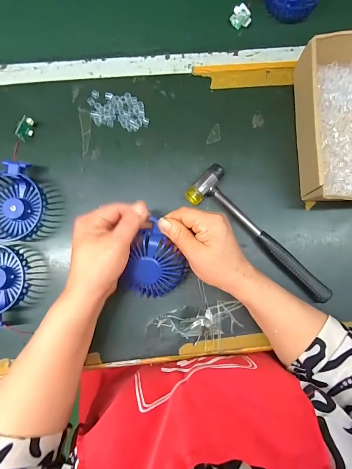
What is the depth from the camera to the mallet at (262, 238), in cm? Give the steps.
Edges: (198, 177), (325, 302)
Actual size parallel to the image plane ≈ 24.2 cm
Apparent size = √((325 - 198)² + (302 - 177)²) = 178 px
Focal length ≈ 280 px
Distance from the camera = focal length · actual size / apparent size = 280 · 24.2 / 178 = 38.1 cm
